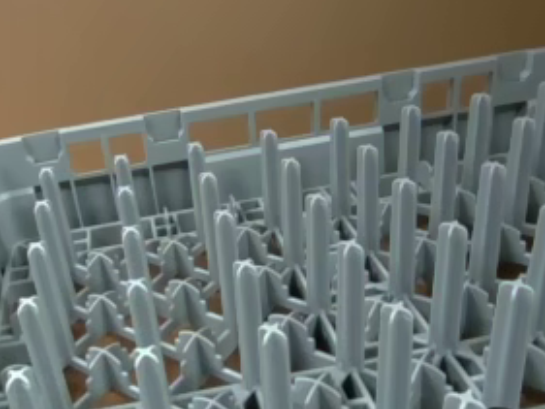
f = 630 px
### Quick one: depth of the spot at pixel 204,64 (centimetres)?
approximately 59.8 centimetres

### How long would a straight line from the spot at pixel 503,159 to the spot at pixel 66,373 be (centimetres)?
approximately 36.4 centimetres

### Am I right that the spot at pixel 103,260 is closer to the camera than the spot at pixel 503,159, or not? Write 1 for yes and 0 for no.
1

### camera to the spot at pixel 66,373 distance pls
Answer in centimetres.
approximately 35.6 centimetres

### i need the depth for the spot at pixel 125,55
Answer in centimetres.
approximately 58.0 centimetres

### Can you measure the spot at pixel 373,111 to the spot at pixel 125,55 (centimetres)?
approximately 23.4 centimetres

### what depth is the spot at pixel 373,111 at
Answer in centimetres.
approximately 52.8 centimetres

